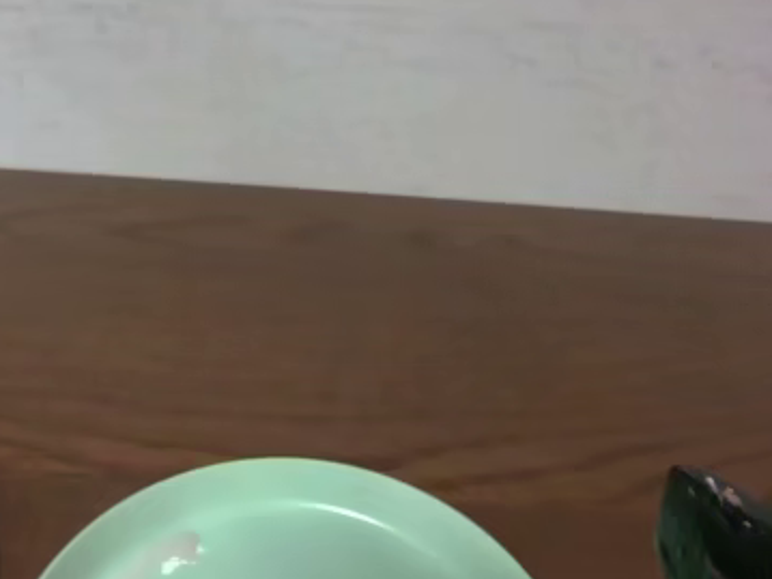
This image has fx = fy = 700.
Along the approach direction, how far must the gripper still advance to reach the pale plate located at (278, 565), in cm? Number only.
13.5

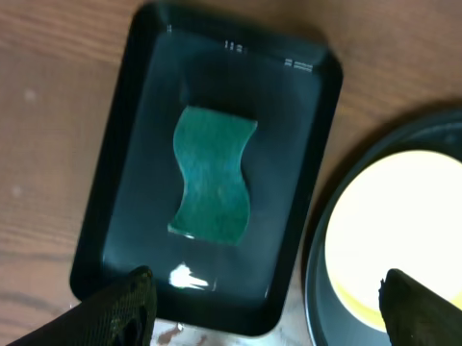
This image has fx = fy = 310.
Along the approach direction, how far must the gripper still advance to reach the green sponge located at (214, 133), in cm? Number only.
19.3

